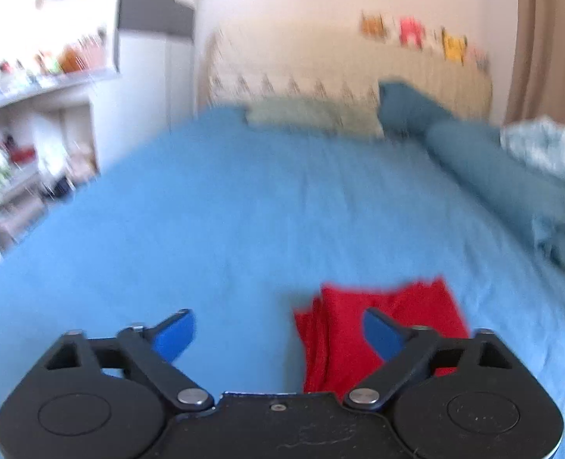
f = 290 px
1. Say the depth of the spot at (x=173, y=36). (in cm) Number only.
125.2
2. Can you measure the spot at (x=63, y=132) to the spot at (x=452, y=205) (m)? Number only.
1.519
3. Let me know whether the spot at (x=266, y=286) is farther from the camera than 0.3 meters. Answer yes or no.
yes
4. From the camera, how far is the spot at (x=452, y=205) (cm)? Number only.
74.5
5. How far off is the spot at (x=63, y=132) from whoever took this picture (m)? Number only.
0.950
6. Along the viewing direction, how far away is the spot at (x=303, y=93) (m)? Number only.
1.596
